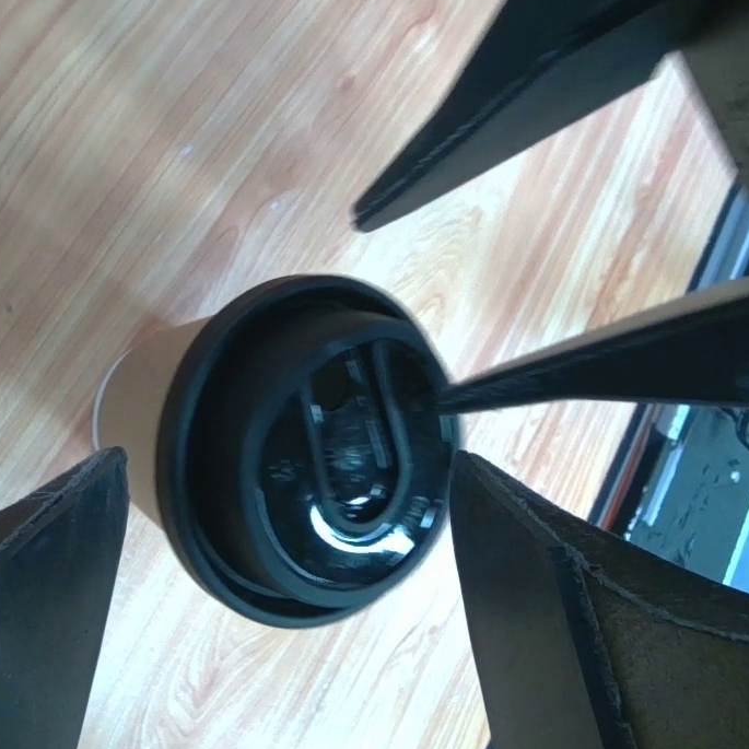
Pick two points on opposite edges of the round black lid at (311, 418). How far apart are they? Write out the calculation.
Actual size ~ 8.6 cm
Edge pixels: (277, 624), (335, 276)
Size in pixels = sqrt((335 - 277)**2 + (624 - 276)**2) = 353 px
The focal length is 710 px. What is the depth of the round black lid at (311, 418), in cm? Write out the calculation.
Distance from the camera = focal length * actual size / size in pixels = 710 * 8.6 / 353 = 17.3 cm
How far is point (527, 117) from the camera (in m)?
0.14
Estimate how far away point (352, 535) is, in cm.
17.0
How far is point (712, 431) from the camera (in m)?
0.46
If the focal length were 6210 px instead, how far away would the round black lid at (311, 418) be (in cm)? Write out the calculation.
Distance from the camera = focal length * actual size / size in pixels = 6210 * 8.6 / 353 = 151.3 cm
